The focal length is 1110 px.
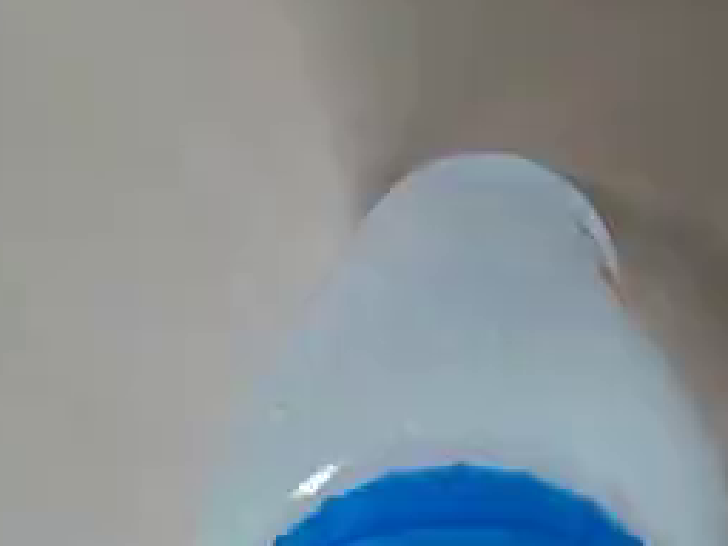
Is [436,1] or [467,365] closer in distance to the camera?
[467,365]

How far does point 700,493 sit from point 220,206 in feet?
0.763

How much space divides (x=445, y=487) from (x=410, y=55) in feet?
0.803

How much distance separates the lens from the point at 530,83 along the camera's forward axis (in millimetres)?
352

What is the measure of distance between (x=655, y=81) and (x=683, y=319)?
0.080m

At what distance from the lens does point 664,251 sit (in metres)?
0.357

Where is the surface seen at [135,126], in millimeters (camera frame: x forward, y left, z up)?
(372, 71, 46)

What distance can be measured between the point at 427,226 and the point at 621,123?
3.80 inches

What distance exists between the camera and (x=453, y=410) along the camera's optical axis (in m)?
0.145

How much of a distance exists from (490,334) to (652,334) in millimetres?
212

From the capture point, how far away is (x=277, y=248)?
0.374 metres

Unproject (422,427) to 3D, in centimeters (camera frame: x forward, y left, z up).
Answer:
(14.3, -0.8, -2.0)

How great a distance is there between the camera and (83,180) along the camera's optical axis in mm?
377

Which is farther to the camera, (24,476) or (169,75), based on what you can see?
(24,476)

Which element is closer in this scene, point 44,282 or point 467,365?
point 467,365

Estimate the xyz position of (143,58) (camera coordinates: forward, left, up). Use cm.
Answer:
(36.7, 6.7, 6.7)

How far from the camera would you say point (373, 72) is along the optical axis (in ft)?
1.173

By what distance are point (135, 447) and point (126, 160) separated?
0.323 feet

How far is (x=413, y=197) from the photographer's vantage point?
0.334 meters

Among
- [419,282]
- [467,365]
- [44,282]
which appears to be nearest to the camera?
[467,365]

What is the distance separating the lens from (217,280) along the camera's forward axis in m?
0.379

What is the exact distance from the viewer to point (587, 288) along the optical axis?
24.3 centimetres

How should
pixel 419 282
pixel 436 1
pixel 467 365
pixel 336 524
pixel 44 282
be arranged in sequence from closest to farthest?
pixel 336 524 < pixel 467 365 < pixel 419 282 < pixel 436 1 < pixel 44 282
